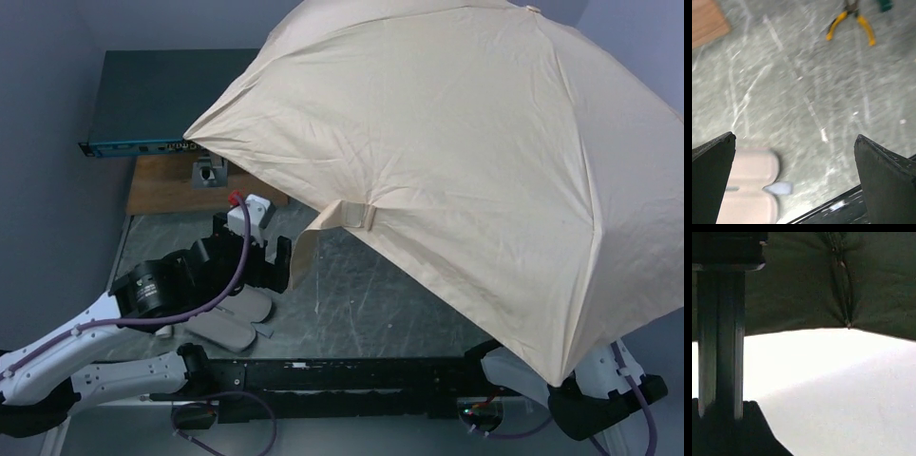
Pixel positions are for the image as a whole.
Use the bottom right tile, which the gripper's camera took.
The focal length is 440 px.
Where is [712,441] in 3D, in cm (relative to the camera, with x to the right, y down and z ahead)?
(-2.2, 2.3, 10.2)

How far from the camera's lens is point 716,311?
104 mm

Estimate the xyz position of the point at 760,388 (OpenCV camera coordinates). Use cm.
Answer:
(-6.6, 6.6, 65.5)

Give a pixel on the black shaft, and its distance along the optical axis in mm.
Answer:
(721, 341), 106 mm

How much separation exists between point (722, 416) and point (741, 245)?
0.141 ft

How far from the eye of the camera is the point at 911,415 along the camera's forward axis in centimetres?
67.8

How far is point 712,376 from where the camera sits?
0.109m

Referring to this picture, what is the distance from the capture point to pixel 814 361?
0.628 m

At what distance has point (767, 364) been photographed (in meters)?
0.631

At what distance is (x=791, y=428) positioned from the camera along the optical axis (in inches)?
27.48

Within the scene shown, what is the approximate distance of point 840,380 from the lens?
645 millimetres

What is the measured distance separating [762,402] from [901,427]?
21.3cm

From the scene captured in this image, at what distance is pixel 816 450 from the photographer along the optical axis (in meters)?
0.720

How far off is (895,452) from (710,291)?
0.663m
